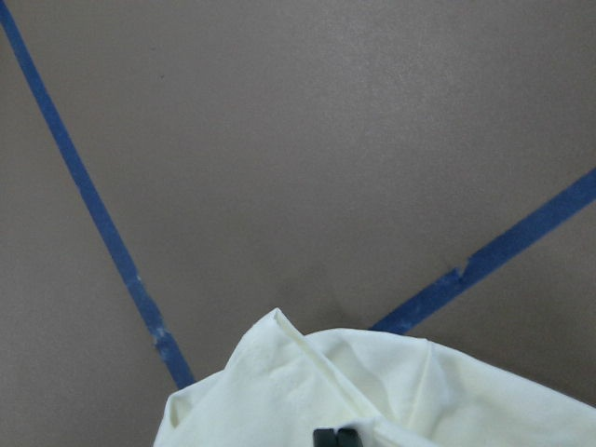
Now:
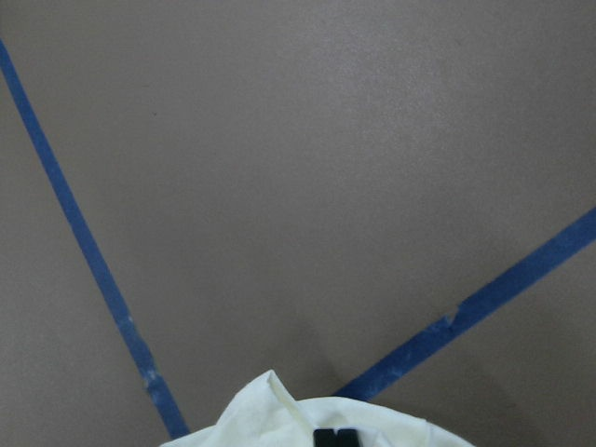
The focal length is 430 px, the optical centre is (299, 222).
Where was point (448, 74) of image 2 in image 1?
[460, 32]
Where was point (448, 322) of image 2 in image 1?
[458, 274]
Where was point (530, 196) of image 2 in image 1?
[541, 151]
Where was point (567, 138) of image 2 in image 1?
[579, 93]
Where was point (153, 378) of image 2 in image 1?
[161, 335]
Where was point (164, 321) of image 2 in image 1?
[173, 280]
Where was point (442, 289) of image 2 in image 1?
[452, 242]
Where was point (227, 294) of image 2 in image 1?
[236, 252]
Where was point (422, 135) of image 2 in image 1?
[433, 93]
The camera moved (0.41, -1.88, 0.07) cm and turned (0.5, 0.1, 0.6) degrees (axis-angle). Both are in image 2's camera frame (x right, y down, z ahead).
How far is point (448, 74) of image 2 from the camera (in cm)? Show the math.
In image 1: (460, 32)
Lens distortion: small
Without the rotation = (460, 32) rotated by (-0.5, -0.1, -0.6) degrees = (457, 35)
Shift in y = 35 - 74 = -39 px
Pixels from centre = 35 - 222 = -187 px
Depth = (focal length × move down - pixels from centre × move ahead) / shift = (430 × (-1.88) - (-187) × 0.07) / (-39) = (-808.4 - (-13.09)) / (-39) = -795.31 / (-39) = 20.4 cm
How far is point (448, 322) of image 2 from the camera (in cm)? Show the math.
In image 1: (458, 274)
Lens distortion: small
Without the rotation = (458, 274) rotated by (-0.5, -0.1, -0.6) degrees = (458, 276)
Shift in y = 276 - 322 = -46 px
Pixels from centre = 276 - 222 = 54 px
Depth = (focal length × move down - pixels from centre × move ahead) / shift = (430 × (-1.88) - 54 × 0.07) / (-46) = (-808.4 - 3.78) / (-46) = -812.18 / (-46) = 17.7 cm
